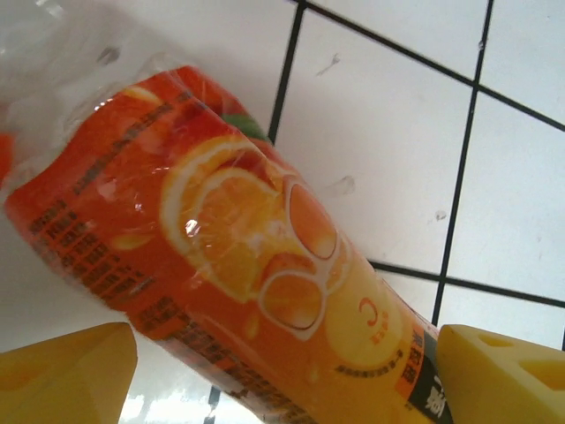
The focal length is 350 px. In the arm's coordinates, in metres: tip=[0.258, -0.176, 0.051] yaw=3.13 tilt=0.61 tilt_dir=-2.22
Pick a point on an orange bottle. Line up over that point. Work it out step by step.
Orange bottle: at (168, 207)
Spot straight below the gripper: (286, 341)
Offset right in the image: about -0.032 m
Offset up in the image: about 0.036 m
Image right, in the arm's axes = (cos(yaw), sin(yaw)) = (cos(3.13), sin(3.13)) = (-1.000, 0.012)
Image up, in the arm's axes = (-sin(yaw), cos(yaw)) = (-0.012, -1.000)
Move = offset right * image right + offset up * image up = -0.032 * (-1.000, 0.012) + 0.036 * (-0.012, -1.000) = (0.032, -0.036) m
Target = tip + move = (0.258, -0.176) + (0.032, -0.036) = (0.290, -0.212) m
Length of the move = sqrt(0.032^2 + (-0.036)^2) = 0.048 m
Lined up before moving (within 0.02 m)? 0.048 >= 0.02, so no
